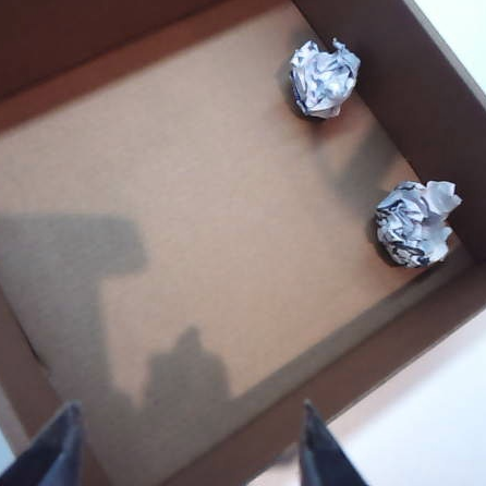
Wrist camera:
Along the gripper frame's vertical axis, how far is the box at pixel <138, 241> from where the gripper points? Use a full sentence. The up/down move of the end effector in its own frame that lines it up with the box at pixel <138, 241> is 0.036 meters down.
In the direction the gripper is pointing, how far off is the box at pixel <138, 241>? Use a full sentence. The approach-axis offset between the TCP and the box at pixel <138, 241> is 0.129 meters.
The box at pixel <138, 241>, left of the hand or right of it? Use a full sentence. In the photo, the box at pixel <138, 241> is found to the left of the gripper.
